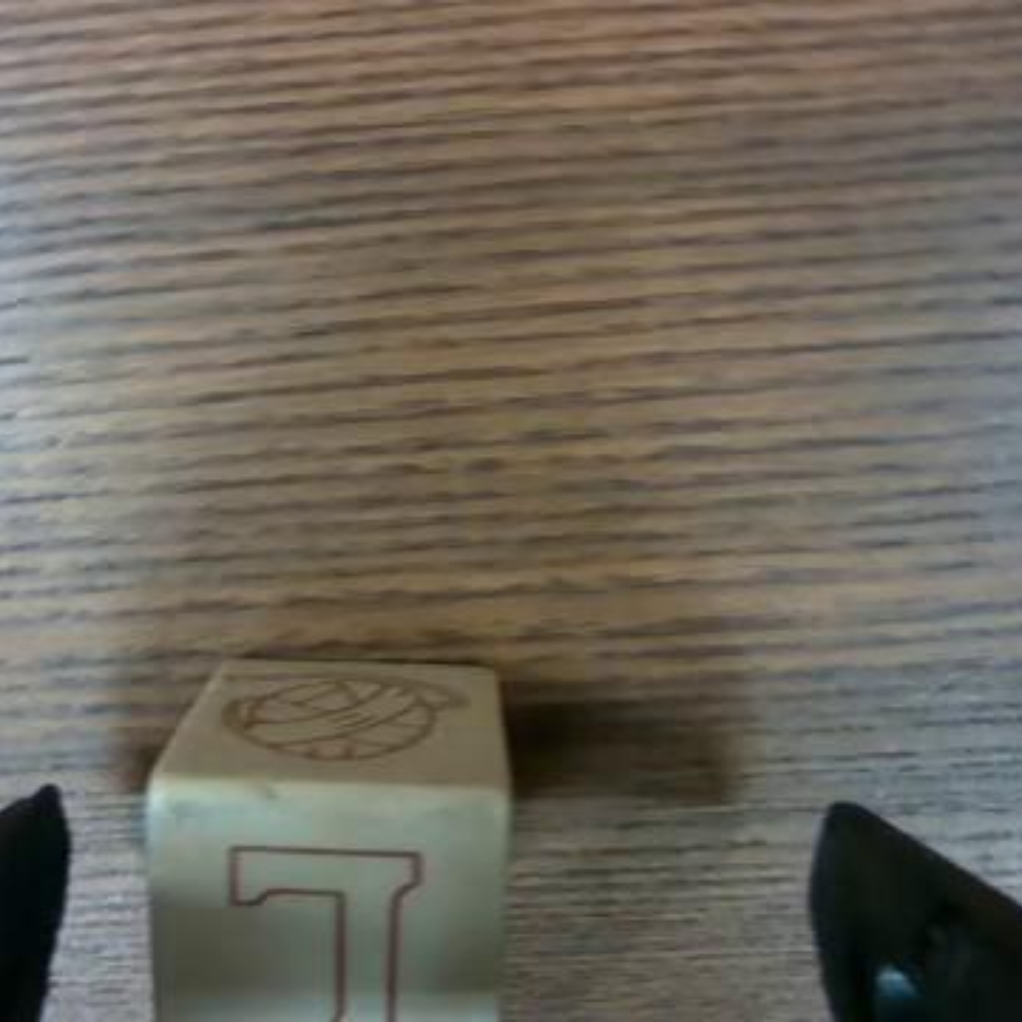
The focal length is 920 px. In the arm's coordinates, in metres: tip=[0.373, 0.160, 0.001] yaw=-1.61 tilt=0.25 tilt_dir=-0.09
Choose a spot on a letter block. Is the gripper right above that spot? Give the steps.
Letter block: pixel (330, 779)
Going straight down, the gripper lands at: (438, 846)
Offset right in the image ≈ -0.010 m
Offset up in the image ≈ 0.015 m
Image right, in the arm's axes = (cos(yaw), sin(yaw)) = (cos(-1.61), sin(-1.61)) = (-0.039, -0.999)
Image up, in the arm's axes = (-sin(yaw), cos(yaw)) = (0.999, -0.039)
Move = offset right * image right + offset up * image up = -0.010 * (-0.039, -0.999) + 0.015 * (0.999, -0.039) = (0.015, 0.009) m
Goal = tip + move = (0.373, 0.160) + (0.015, 0.009) = (0.388, 0.169) m
Distance to move = sqrt(0.015^2 + 0.009^2) = 0.017 m
Lined up (within 0.02 m)? 0.017 < 0.02, so yes
